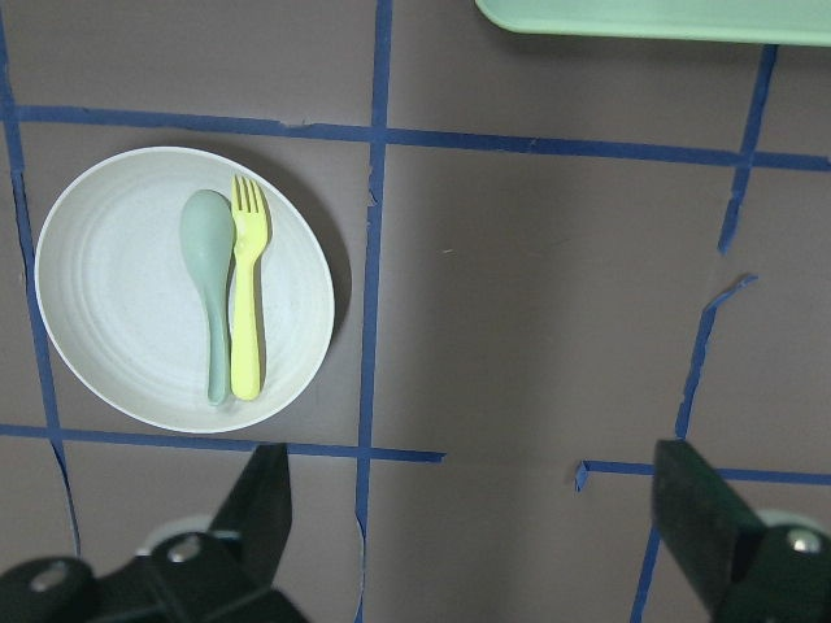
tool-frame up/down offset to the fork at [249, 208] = up: 5.4 cm
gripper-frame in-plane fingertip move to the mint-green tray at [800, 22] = right: 20.9 cm / up: 16.5 cm
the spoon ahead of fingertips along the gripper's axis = 24.9 cm
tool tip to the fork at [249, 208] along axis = 25.1 cm
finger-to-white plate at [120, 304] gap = 35.4 cm
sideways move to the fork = left: 13.2 cm
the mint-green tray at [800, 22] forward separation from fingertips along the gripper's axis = 24.9 cm
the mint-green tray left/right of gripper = right
